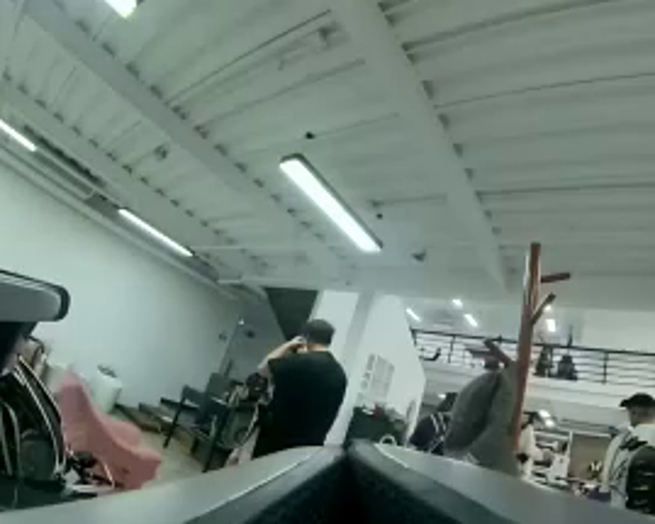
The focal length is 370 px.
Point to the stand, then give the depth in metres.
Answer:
[529, 303], 0.75 m
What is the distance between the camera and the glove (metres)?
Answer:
Glove not visible
